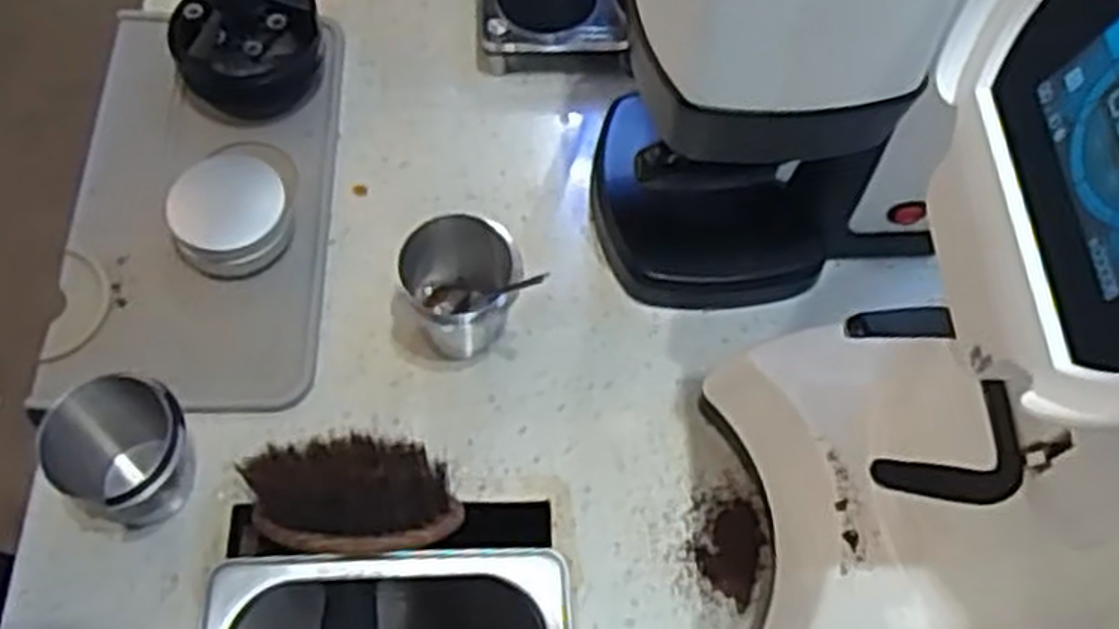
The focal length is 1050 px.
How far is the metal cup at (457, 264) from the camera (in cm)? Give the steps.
Edges: (459, 213), (459, 361)
Real span across the view ≈ 7.8 cm
Apparent span = 361 − 213 = 148 px
Depth = focal length × real span / apparent span = 1050 × 7.8 / 148 = 55.3 cm
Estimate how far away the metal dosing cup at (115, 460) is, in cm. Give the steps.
Edges: (37, 450), (194, 451)
Real span across the view ≈ 7.4 cm
Apparent span = √((194 − 37)² + (451 − 450)²) = 157 px
Depth = focal length × real span / apparent span = 1050 × 7.4 / 157 = 49.5 cm
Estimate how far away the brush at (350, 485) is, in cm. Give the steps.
Edges: (253, 507), (449, 482)
Real span across the view ≈ 9.3 cm
Apparent span = √((449 − 253)² + (507 − 482)²) = 198 px
Depth = focal length × real span / apparent span = 1050 × 9.3 / 198 = 49.3 cm
